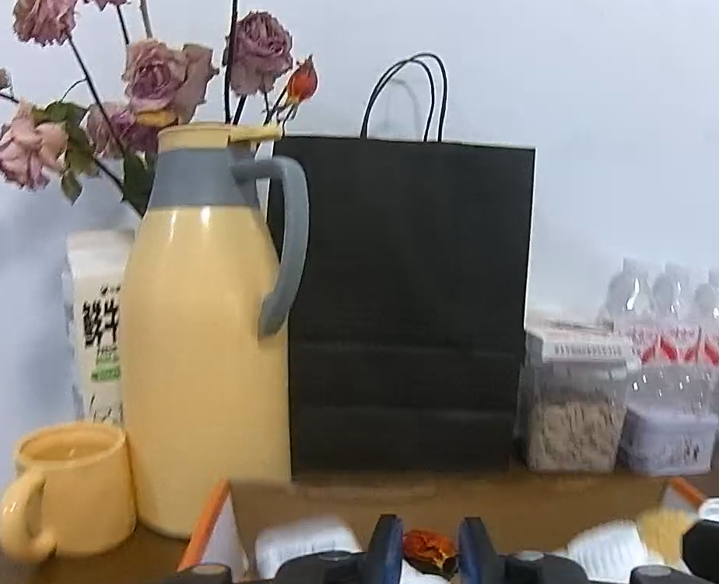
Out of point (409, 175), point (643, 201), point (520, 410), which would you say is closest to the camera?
point (409, 175)

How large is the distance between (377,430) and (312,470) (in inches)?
3.08

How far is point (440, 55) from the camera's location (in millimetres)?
636

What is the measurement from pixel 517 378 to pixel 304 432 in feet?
0.711

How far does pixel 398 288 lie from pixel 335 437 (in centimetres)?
15.9

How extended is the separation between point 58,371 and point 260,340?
40.2cm

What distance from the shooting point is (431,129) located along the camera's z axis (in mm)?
645

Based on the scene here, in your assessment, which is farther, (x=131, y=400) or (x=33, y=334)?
(x=33, y=334)

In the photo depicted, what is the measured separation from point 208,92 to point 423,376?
1.128 ft

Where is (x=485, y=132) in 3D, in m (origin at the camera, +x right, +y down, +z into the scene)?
(0.140, -0.187, 0.646)

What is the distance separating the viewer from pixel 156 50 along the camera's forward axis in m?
0.423

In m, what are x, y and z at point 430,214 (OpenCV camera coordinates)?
(0.066, -0.075, 0.548)

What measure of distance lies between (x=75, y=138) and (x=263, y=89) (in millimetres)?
199

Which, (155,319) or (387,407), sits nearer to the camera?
(155,319)

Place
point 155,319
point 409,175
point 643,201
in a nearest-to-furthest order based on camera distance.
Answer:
point 155,319, point 409,175, point 643,201

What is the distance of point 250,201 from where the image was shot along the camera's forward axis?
0.435 m

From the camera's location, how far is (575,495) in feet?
1.203

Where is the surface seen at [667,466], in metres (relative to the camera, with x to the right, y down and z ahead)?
(0.330, 0.180, 0.541)

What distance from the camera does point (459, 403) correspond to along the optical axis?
556 mm

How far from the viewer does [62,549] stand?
0.369m

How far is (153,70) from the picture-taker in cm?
42.0

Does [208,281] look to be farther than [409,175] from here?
No

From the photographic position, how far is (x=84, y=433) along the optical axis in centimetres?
43.7
